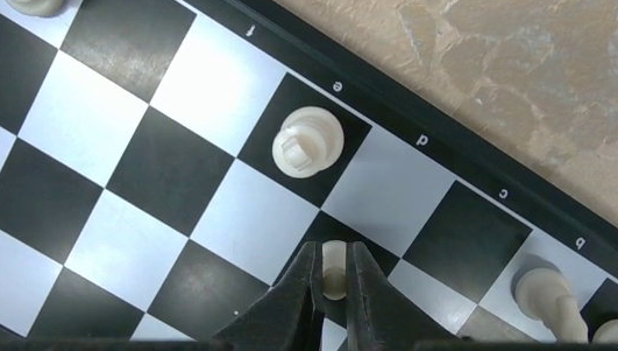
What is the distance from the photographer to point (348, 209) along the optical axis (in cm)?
16.4

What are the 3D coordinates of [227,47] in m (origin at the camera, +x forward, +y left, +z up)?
(0.157, 0.024, 0.039)

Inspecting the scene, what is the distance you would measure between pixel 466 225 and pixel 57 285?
0.14m

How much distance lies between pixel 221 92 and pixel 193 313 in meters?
0.07

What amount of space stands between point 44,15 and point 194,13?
4.5 cm

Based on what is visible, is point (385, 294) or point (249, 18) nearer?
point (385, 294)

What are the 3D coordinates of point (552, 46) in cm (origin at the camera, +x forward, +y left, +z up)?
(16.7, -8.2, 4.3)

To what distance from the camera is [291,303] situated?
0.10 meters

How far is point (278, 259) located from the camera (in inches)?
6.62

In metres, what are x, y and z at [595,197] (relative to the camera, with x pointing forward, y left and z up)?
(0.175, -0.103, -0.008)

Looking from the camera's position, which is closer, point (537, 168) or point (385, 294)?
point (385, 294)

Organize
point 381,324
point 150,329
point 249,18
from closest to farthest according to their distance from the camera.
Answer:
point 381,324, point 249,18, point 150,329

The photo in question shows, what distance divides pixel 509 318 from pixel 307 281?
0.10 m

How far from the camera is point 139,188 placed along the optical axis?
0.17 metres

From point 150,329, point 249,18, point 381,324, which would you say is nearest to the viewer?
point 381,324

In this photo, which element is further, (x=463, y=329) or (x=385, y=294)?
(x=463, y=329)

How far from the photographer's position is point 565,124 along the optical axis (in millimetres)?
171

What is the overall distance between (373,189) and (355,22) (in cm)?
5.6

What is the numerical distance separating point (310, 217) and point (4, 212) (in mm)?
101

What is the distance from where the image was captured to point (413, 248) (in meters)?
0.17

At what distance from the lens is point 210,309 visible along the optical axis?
0.567 feet

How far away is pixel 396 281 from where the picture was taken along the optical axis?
0.17 metres

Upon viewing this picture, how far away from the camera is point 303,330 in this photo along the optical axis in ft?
0.28
